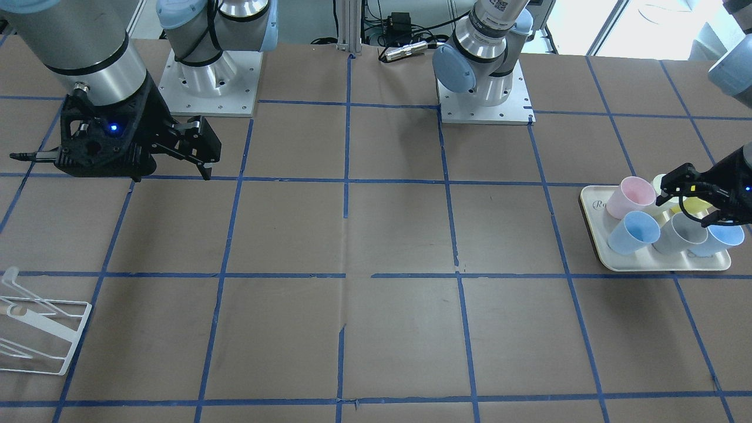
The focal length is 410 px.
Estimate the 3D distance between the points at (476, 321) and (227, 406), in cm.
48.7
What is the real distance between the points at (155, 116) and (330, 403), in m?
0.552
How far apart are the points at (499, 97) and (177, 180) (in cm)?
83.3
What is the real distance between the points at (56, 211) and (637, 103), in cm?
148.9
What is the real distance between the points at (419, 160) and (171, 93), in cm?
67.3
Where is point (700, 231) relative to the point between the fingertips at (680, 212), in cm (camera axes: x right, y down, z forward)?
10.5, 3.8, 8.4
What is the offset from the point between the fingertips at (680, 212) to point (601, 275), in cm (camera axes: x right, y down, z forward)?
-9.4, 13.3, 9.9
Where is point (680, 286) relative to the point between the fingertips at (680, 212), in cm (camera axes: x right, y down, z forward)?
7.0, 15.6, 9.4
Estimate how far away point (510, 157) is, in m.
1.031
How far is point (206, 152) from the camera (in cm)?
50.1
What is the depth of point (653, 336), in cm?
82.3
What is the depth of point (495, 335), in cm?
80.5
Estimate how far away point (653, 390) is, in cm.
76.6
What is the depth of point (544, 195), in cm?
97.8
